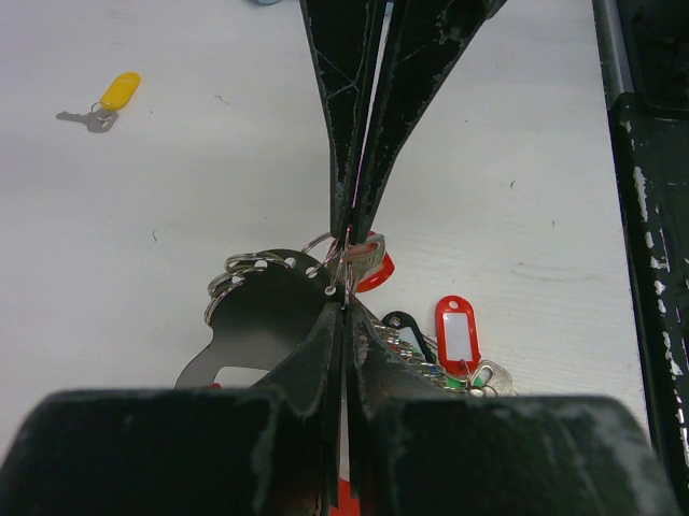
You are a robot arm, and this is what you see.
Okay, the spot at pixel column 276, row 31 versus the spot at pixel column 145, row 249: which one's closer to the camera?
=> spot at pixel column 145, row 249
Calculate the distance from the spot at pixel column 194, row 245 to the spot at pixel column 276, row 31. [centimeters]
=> 23.6
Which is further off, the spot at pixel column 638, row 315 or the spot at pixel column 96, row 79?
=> spot at pixel column 96, row 79
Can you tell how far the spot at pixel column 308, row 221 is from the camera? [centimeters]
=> 28.4
